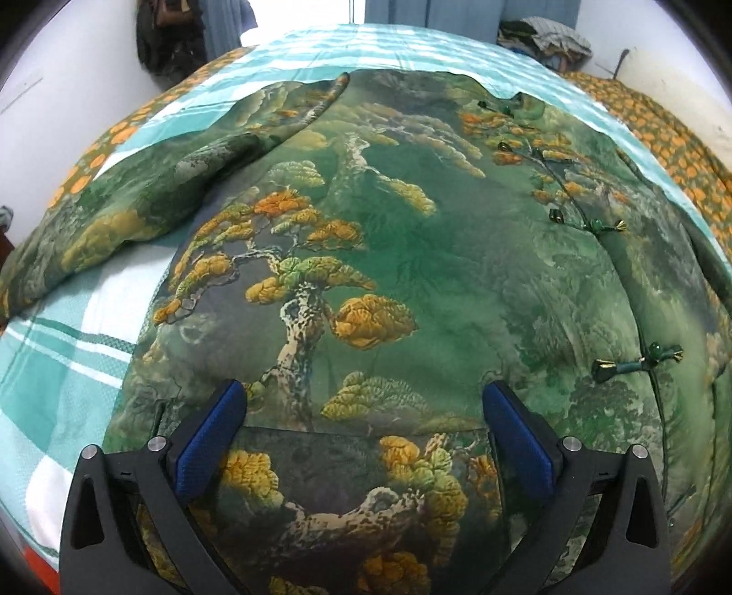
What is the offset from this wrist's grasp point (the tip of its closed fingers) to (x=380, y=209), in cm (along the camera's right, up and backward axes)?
(0.8, 8.3, -0.7)

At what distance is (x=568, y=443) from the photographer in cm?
6.1

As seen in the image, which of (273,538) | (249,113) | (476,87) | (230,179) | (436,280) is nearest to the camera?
(273,538)

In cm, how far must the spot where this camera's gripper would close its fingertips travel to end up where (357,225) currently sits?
7.3

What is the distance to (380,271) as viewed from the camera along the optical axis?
0.120 metres

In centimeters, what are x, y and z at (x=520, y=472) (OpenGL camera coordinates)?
(4.9, -5.3, -6.9)

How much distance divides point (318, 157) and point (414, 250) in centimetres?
8.8

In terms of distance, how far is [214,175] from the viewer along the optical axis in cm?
14.3

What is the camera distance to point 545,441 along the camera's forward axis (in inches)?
2.57

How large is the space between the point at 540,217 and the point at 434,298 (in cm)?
8.9

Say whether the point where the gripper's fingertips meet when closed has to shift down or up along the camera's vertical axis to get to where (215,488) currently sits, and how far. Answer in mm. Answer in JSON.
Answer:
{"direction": "down", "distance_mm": 29}

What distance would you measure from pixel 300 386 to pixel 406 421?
39 millimetres

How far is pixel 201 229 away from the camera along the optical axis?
135mm

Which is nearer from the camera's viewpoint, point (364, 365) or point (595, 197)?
point (364, 365)

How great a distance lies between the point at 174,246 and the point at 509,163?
0.243 metres

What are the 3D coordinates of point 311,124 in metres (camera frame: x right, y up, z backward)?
(-0.039, 0.130, -0.171)

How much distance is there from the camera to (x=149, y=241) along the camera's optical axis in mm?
153

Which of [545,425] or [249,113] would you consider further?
[249,113]

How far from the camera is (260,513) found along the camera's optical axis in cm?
7.1

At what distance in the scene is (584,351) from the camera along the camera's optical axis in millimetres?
103

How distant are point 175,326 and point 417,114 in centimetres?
23.5

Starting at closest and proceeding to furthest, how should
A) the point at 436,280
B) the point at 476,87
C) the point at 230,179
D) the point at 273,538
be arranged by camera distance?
the point at 273,538 < the point at 436,280 < the point at 230,179 < the point at 476,87

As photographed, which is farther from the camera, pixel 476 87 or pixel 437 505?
pixel 476 87

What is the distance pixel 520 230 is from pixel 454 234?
0.123 feet

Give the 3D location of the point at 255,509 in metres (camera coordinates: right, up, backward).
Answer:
(-0.037, -0.069, -0.071)

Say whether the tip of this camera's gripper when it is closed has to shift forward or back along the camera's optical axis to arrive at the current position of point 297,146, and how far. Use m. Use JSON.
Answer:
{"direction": "forward", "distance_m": 0.028}

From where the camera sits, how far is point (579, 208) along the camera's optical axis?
0.495 ft
